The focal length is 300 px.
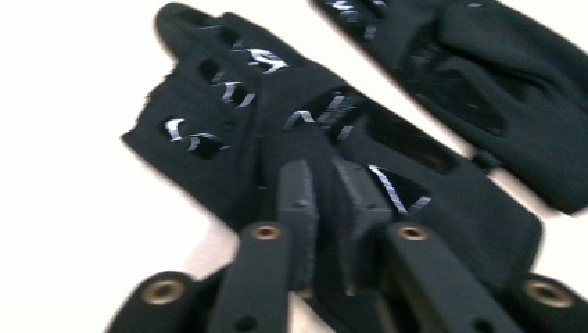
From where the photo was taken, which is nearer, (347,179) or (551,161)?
(347,179)

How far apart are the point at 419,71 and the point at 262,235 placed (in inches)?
5.66

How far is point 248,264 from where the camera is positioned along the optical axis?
2.38 inches

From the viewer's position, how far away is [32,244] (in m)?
0.126

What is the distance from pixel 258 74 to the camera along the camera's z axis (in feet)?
0.529

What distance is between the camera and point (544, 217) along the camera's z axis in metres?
0.151

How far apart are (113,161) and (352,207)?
12.0 centimetres

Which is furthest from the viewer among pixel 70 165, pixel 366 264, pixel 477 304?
pixel 70 165

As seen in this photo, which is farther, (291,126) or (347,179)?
(291,126)

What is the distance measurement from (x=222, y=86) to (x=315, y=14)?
80mm

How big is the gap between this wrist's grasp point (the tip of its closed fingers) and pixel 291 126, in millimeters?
41

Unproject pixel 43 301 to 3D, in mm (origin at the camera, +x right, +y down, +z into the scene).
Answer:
(-100, 54, 119)

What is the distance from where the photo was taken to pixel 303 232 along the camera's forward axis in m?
0.078

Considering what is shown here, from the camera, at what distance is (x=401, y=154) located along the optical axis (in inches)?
5.32

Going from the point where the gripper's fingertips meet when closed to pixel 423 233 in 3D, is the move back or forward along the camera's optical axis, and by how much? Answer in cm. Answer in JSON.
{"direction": "back", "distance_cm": 4.4}

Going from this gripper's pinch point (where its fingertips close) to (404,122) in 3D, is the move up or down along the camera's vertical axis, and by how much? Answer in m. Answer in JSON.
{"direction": "up", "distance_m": 0.029}

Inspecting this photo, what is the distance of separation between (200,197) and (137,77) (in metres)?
0.081

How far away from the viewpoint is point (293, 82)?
15.8 centimetres

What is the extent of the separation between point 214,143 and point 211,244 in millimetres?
45

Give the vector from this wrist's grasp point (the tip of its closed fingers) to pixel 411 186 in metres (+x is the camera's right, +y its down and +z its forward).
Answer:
(0.039, 0.001, 0.011)

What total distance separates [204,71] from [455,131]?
14.0 cm

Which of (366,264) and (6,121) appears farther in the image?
(6,121)

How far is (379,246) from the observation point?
0.249 ft

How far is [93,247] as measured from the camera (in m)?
0.128

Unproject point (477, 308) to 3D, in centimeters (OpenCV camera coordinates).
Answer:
(3.0, 2.3, 4.9)

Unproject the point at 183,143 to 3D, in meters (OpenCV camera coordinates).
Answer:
(-0.050, -0.010, 0.136)

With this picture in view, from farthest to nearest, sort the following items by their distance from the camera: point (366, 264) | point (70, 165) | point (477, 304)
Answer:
point (70, 165) → point (366, 264) → point (477, 304)
